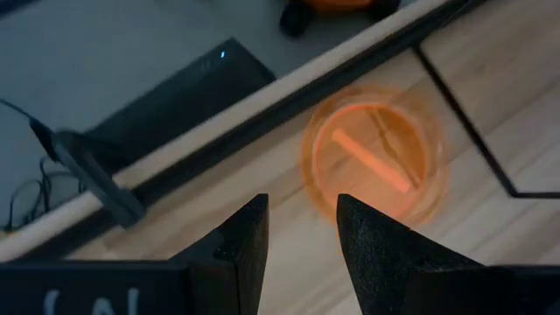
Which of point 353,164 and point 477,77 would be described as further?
point 477,77

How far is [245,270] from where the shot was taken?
0.213 feet

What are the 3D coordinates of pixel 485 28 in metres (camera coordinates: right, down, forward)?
(0.239, -0.155, 0.329)

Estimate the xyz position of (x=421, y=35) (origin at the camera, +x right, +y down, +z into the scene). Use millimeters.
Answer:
(150, -134, 302)

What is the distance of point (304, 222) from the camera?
0.28 metres

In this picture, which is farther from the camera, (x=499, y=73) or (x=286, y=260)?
(x=499, y=73)

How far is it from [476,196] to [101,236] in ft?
1.25

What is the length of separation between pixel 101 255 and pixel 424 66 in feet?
1.25

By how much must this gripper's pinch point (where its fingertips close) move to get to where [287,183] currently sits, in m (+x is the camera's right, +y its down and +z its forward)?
(-0.005, 0.004, 0.172)

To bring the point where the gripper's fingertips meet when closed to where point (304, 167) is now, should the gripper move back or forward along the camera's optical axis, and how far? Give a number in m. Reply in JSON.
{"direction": "forward", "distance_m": 0.176}

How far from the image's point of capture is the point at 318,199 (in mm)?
284

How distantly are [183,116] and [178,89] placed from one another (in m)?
0.03

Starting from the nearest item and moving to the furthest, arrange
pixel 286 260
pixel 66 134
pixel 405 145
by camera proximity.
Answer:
pixel 66 134 < pixel 286 260 < pixel 405 145

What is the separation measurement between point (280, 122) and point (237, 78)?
66mm

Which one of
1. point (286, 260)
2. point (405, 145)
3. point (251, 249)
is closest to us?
point (251, 249)

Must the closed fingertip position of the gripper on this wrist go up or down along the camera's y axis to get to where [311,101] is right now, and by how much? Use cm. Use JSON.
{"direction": "up", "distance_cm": 7.8}

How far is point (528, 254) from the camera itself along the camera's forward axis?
1.005 ft

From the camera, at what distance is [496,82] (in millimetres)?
323

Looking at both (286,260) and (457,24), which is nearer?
(286,260)

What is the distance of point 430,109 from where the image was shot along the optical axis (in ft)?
1.02

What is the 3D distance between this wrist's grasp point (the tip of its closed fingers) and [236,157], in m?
0.18

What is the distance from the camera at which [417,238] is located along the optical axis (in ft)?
0.23

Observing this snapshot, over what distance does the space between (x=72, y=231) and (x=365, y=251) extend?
256mm

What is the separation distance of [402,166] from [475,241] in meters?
0.11

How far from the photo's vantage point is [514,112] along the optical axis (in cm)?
32.2

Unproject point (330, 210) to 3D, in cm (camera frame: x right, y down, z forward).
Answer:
(4.8, 5.0, 28.4)

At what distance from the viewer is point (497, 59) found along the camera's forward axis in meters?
0.33
